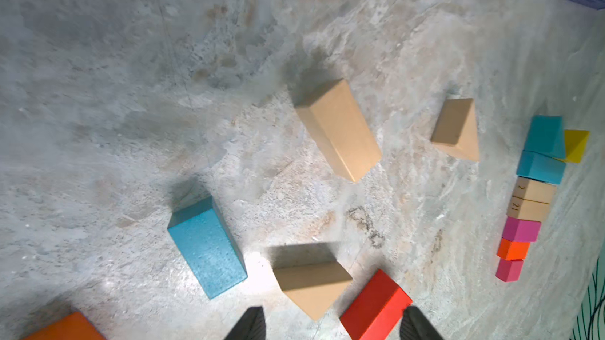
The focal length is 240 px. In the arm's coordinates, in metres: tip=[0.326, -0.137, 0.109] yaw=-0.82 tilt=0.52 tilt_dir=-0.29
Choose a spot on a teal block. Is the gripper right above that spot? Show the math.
Teal block: pixel (198, 231)
Spot straight below the gripper: (272, 226)
Gap right in the image ≈ -0.046 m
Gap up in the image ≈ 0.014 m (measured parallel to the ground, though from here the point appears below the landing spot)
Image right, in the arm's axes = (cos(yaw), sin(yaw)) = (cos(-0.82), sin(-0.82)) = (0.682, -0.731)
Image up, in the arm's axes = (-sin(yaw), cos(yaw)) = (0.731, 0.682)
Move = gap right · image right + gap up · image up = -0.046 · (0.682, -0.731) + 0.014 · (0.731, 0.682) = (-0.021, 0.043) m
Goal = tip + move = (0.326, -0.137) + (-0.021, 0.043) = (0.305, -0.094) m
Length of the move = √((-0.021)² + 0.043²) = 0.048 m
Lined up (within 0.02 m)? 0.048 ≥ 0.02, so no
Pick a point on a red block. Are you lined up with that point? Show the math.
Red block: pixel (373, 315)
Spot straight below the gripper: (272, 226)
Gap right in the image ≈ 0.077 m
Gap up in the image ≈ -0.083 m
Image right, in the arm's axes = (cos(yaw), sin(yaw)) = (cos(-0.82), sin(-0.82)) = (0.682, -0.731)
Image up, in the arm's axes = (-sin(yaw), cos(yaw)) = (0.731, 0.682)
Move = gap right · image right + gap up · image up = 0.077 · (0.682, -0.731) + (-0.083) · (0.731, 0.682) = (-0.008, -0.113) m
Goal = tip + move = (0.326, -0.137) + (-0.008, -0.113) = (0.318, -0.250) m
Length of the move = √((-0.008)² + (-0.113)²) = 0.113 m
Lined up (within 0.02 m)? 0.113 ≥ 0.02, so no
